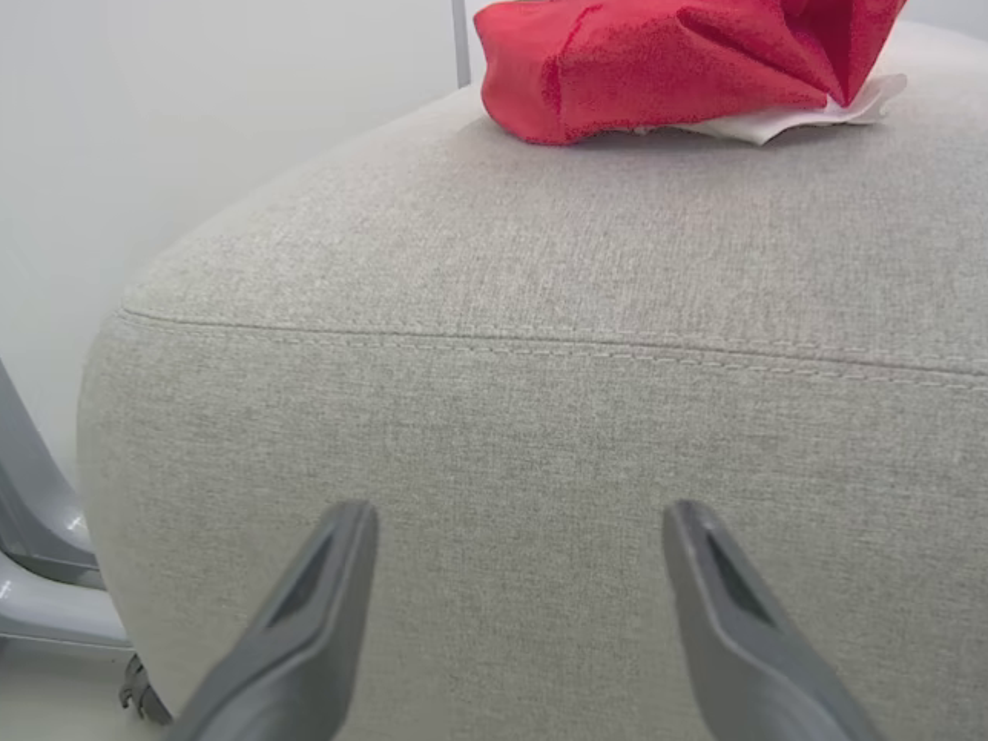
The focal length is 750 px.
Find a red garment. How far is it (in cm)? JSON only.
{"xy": [695, 39], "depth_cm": 27.4}
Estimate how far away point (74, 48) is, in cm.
56.4
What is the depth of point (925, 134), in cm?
30.4
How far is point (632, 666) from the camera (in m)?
0.26
